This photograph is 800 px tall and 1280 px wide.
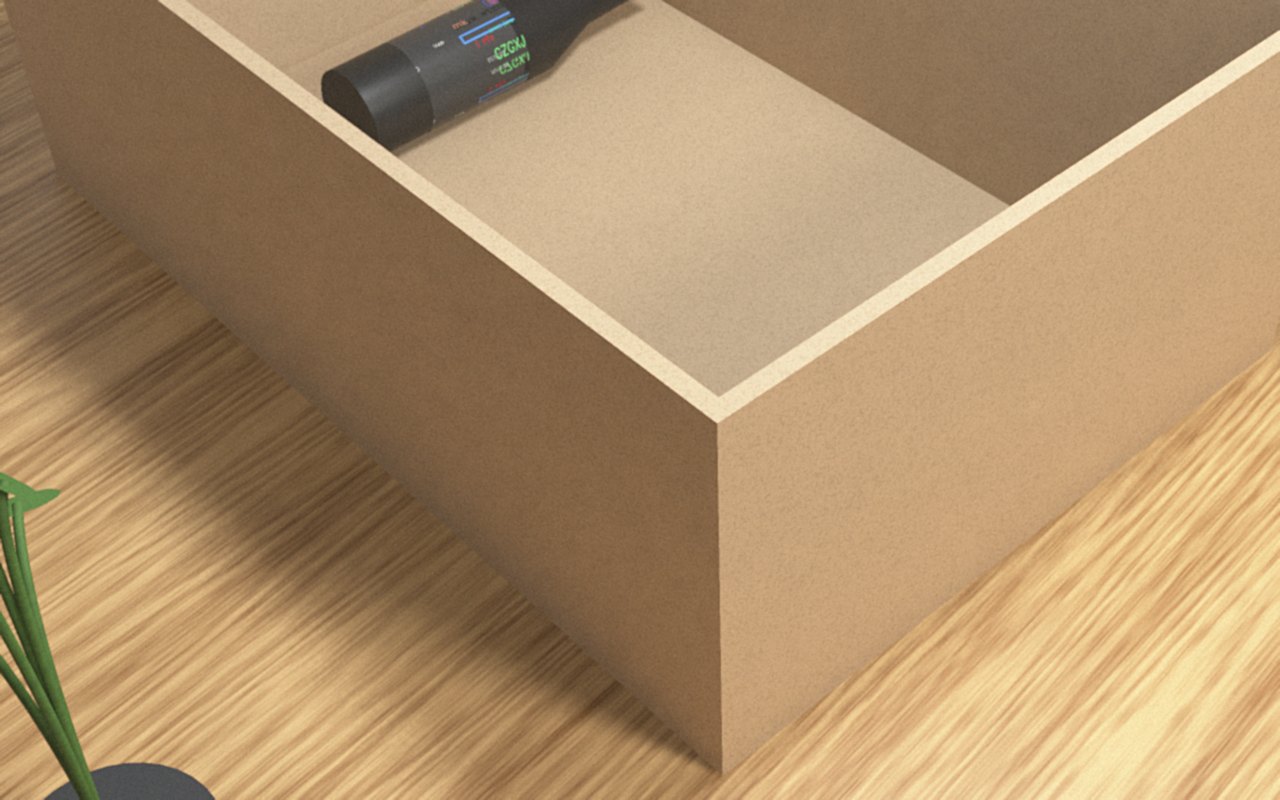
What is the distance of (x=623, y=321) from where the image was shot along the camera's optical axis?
105.6cm

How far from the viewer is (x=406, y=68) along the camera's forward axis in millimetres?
1142

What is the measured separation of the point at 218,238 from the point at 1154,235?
0.477 m

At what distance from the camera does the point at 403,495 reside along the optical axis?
97.3 cm

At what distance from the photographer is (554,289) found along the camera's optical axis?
746 mm

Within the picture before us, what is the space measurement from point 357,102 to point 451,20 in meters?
0.083

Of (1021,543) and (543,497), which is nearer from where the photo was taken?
(543,497)

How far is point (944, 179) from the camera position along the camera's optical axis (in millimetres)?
1135

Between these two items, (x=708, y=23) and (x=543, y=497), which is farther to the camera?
(x=708, y=23)

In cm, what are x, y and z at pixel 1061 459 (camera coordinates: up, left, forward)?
(-2.8, -20.1, 91.3)

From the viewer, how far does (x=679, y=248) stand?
1099 mm

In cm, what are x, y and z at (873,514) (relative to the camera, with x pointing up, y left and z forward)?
(-4.8, -9.9, 81.1)

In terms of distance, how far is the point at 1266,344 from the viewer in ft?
3.332

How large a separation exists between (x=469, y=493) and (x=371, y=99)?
320mm

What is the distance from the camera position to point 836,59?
1.172 meters

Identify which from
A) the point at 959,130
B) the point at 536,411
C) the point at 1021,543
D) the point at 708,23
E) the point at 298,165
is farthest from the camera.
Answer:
the point at 708,23

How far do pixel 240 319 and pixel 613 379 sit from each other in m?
0.374

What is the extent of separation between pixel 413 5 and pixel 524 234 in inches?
10.16

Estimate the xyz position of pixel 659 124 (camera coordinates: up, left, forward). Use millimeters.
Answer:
(171, -12, 1185)

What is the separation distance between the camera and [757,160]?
3.790 ft

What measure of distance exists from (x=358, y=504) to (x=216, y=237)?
0.165 meters

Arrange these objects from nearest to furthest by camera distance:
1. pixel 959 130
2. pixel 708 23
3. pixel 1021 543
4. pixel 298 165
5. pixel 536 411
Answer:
pixel 536 411
pixel 298 165
pixel 1021 543
pixel 959 130
pixel 708 23

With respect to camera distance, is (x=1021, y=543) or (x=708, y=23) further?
(x=708, y=23)
